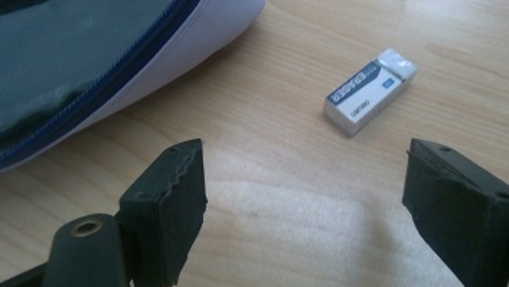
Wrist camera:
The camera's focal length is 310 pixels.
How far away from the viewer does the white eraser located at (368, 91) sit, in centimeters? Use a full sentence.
The white eraser located at (368, 91) sits 13.3 cm from the camera.
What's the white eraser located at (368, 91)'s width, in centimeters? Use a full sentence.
The estimated width of the white eraser located at (368, 91) is 1.8 cm.
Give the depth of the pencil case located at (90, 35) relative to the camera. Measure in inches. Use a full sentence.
The pencil case located at (90, 35) sits 6.2 in from the camera.
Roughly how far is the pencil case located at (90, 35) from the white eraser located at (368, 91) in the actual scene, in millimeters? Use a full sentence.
Measured point to point, the pencil case located at (90, 35) and the white eraser located at (368, 91) are 139 mm apart.
